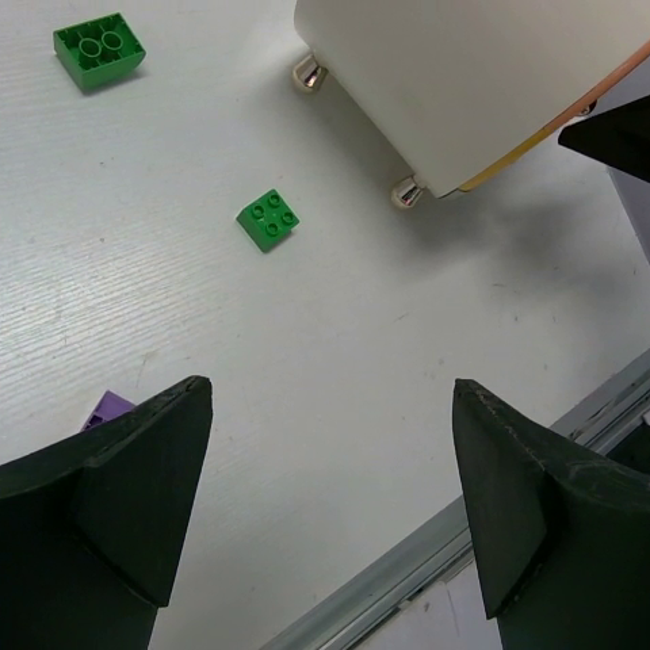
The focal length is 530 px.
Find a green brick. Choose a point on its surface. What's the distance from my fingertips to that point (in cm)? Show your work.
Where the fingertips would meet: at (329, 390), depth ≈ 14.9 cm
Green brick: at (98, 50), depth ≈ 35.4 cm
Forward = object depth - fingertip depth = 35.4 - 14.9 = 20.5 cm
Right of the fingertips ≈ -16.3 cm
Down from the fingertips ≈ -20.5 cm
Distance = √(forward² + right² + down²) = √(20.5² + (-16.3)² + (-20.5)²) = 33.3 cm
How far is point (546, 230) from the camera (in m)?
0.545
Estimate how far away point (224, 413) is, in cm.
36.8
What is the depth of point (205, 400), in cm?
14.7
